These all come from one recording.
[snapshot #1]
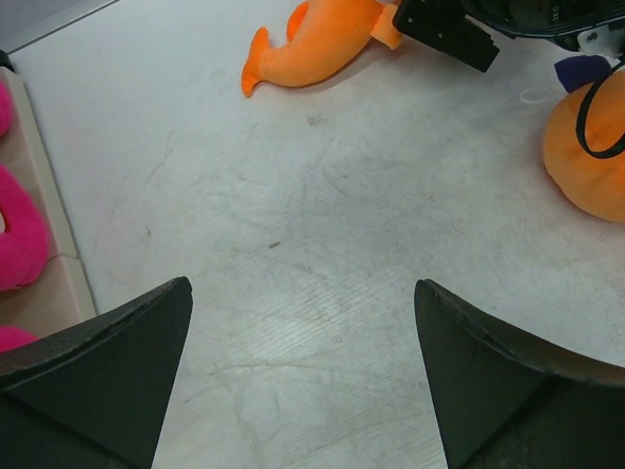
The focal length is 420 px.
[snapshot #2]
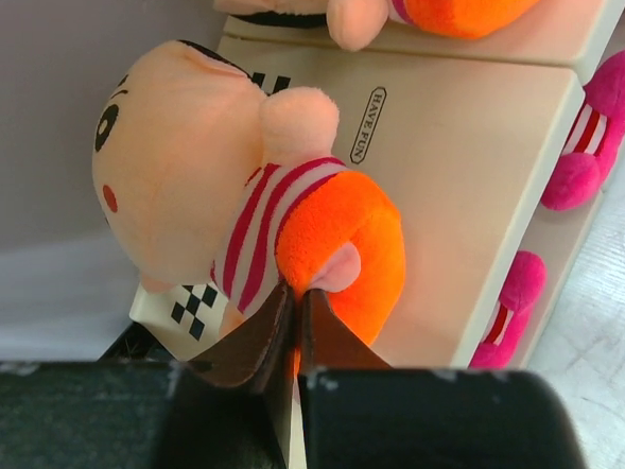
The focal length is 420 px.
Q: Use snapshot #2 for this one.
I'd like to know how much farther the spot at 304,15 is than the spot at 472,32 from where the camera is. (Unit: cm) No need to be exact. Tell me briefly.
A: 5 centimetres farther.
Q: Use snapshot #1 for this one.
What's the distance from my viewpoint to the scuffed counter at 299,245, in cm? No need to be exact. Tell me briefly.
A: Roughly 37 centimetres.
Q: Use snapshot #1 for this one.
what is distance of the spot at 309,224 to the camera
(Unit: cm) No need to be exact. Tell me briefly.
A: Somewhere near 38 centimetres.
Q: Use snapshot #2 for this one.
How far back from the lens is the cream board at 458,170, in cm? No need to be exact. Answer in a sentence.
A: It's about 19 centimetres away.
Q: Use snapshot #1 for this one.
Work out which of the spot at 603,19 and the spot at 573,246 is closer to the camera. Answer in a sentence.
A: The closer one is the spot at 603,19.
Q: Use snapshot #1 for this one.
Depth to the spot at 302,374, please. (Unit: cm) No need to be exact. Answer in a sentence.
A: That's 34 centimetres.
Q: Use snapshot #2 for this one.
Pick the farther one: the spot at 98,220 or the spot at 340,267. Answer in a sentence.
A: The farther one is the spot at 98,220.
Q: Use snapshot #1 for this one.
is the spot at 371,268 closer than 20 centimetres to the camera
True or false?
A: False
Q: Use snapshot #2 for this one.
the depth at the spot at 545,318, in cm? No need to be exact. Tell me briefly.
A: About 35 centimetres.
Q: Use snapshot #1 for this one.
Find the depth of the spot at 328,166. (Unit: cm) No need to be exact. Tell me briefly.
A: 39 centimetres.
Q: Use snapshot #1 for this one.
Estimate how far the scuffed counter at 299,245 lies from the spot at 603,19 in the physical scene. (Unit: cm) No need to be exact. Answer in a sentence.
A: I get 26 centimetres.
